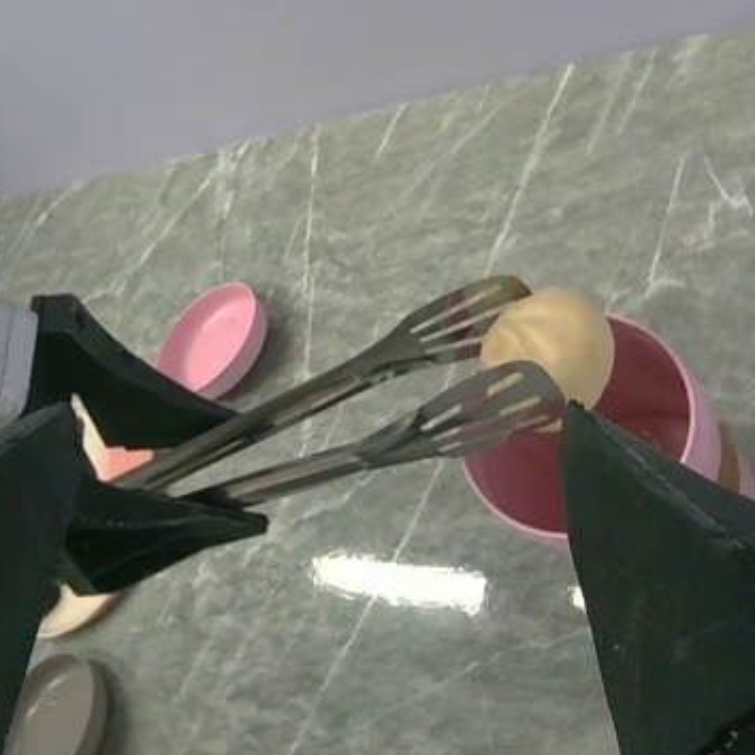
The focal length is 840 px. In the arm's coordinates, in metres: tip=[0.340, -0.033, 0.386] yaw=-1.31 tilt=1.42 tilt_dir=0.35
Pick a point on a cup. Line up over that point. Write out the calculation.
Cup: at (653, 399)
Spot straight below the gripper: (742, 667)
Offset right in the picture ≈ -0.010 m
Offset up in the picture ≈ 0.136 m
Picture right, in the arm's axes = (cos(yaw), sin(yaw)) = (cos(-1.31), sin(-1.31)) = (0.258, -0.966)
Picture up, in the arm's axes = (-sin(yaw), cos(yaw)) = (0.966, 0.258)
Move = offset right * picture right + offset up * picture up = -0.010 * (0.258, -0.966) + 0.136 * (0.966, 0.258) = (0.129, 0.045) m
Target = tip + move = (0.340, -0.033) + (0.129, 0.045) = (0.469, 0.012) m
Length of the move = sqrt(0.129^2 + 0.045^2) = 0.137 m
Lined up to begin with (within 0.02 m)? 0.137 >= 0.02, so no
